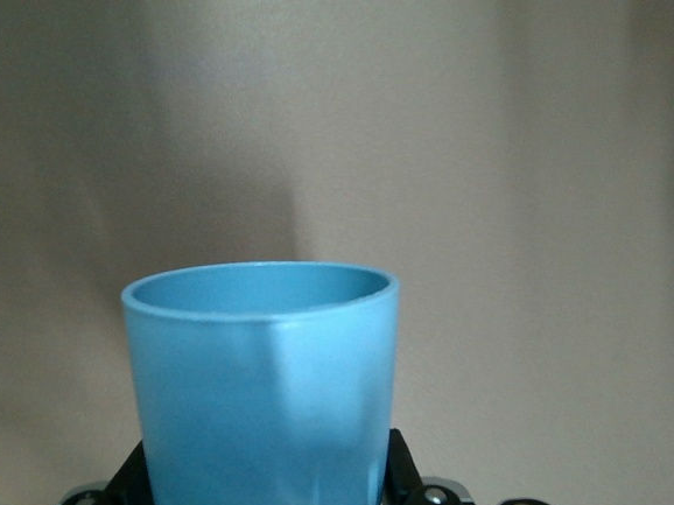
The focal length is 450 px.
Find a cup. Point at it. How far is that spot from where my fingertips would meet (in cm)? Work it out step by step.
Where the fingertips would meet: at (274, 446), depth ≈ 16.4 cm
Cup: at (262, 360), depth ≈ 9.5 cm
Ahead = object depth − fingertip depth = 9.5 − 16.4 = -6.9 cm
Right of the fingertips ≈ 0.2 cm
Down from the fingertips ≈ -4.3 cm
Distance = √(ahead² + right² + down²) = √((-6.9)² + 0.2² + (-4.3)²) = 8.1 cm
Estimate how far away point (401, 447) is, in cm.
13.8
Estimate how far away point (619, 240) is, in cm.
22.6
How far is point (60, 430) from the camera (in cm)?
19.6
